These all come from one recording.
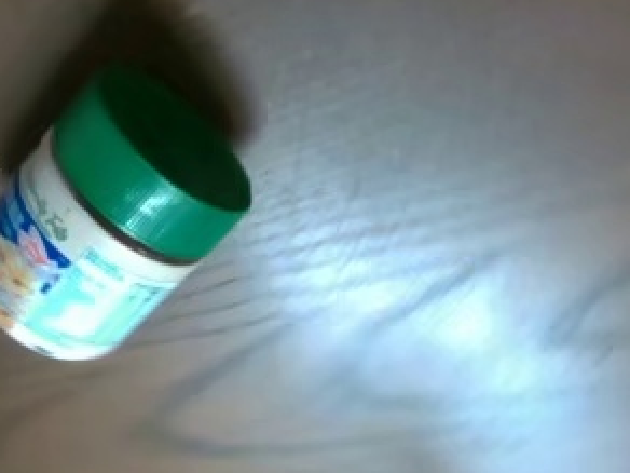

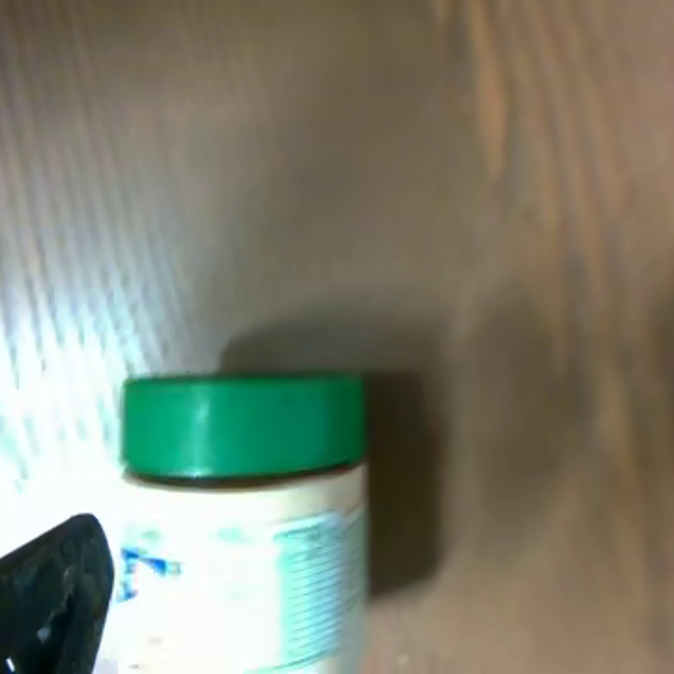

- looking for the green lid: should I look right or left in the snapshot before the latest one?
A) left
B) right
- A) left
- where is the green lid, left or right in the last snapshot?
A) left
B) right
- A) left
